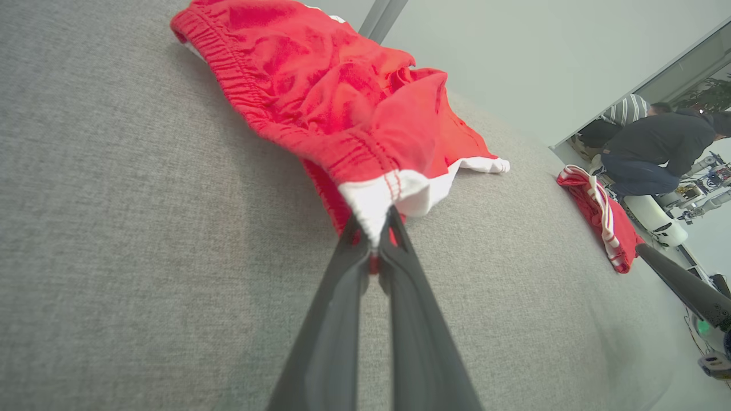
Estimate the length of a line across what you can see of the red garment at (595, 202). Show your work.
Physical span ≈ 16.3 cm
Edges: (570, 165), (633, 260)
Span in the image = √((633 − 570)² + (260 − 165)²) = 114 px
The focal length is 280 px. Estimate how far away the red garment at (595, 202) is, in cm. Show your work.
Distance from the camera = focal length × physical span ÷ span in the image = 280 × 16.3 ÷ 114 = 40.0 cm
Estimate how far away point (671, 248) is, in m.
2.397
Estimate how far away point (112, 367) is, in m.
0.091
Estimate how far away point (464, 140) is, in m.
0.294
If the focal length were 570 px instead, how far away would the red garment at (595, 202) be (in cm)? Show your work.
Distance from the camera = focal length × physical span ÷ span in the image = 570 × 16.3 ÷ 114 = 81.5 cm
